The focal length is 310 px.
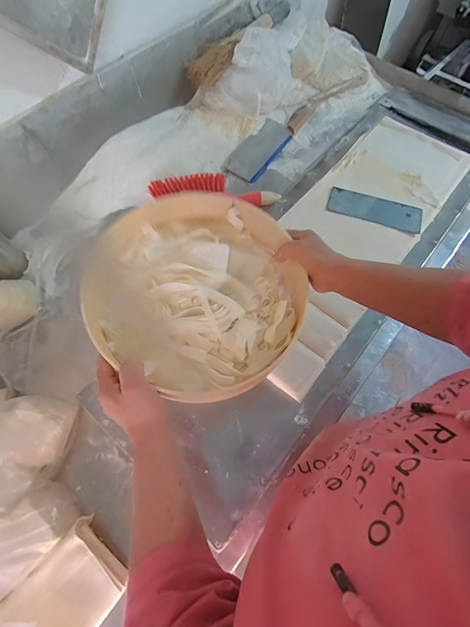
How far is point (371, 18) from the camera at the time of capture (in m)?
1.58

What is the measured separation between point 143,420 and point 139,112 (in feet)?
2.59

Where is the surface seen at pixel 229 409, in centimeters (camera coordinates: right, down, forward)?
(-1.0, 17.1, 54.6)

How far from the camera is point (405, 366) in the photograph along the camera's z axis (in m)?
1.51

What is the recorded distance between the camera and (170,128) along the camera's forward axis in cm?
80.8

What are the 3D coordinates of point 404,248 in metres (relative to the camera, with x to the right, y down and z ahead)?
(0.366, -0.141, 0.660)

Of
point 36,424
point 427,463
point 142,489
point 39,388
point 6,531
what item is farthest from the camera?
point 39,388

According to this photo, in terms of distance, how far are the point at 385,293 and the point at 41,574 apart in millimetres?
598

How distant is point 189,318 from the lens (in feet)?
1.34

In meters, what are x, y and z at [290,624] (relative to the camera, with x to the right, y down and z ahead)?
(0.033, 0.184, 0.181)

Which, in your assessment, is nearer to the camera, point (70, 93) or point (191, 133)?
point (70, 93)

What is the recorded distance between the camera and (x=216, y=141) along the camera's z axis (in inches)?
33.19

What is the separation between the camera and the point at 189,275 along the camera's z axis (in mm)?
428

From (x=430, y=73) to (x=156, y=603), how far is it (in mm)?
2691

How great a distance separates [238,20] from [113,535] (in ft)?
4.05

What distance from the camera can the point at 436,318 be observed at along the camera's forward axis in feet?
1.18

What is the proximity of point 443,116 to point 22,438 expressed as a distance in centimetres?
129.2

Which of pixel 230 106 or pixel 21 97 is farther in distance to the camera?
pixel 230 106

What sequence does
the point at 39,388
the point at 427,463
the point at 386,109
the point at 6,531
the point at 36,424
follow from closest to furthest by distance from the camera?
the point at 427,463 < the point at 6,531 < the point at 36,424 < the point at 39,388 < the point at 386,109

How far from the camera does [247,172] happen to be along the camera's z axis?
2.811 ft

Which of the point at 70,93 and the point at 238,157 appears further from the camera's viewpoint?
the point at 238,157

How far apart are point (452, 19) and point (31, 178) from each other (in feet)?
8.07

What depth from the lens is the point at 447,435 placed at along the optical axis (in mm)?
216
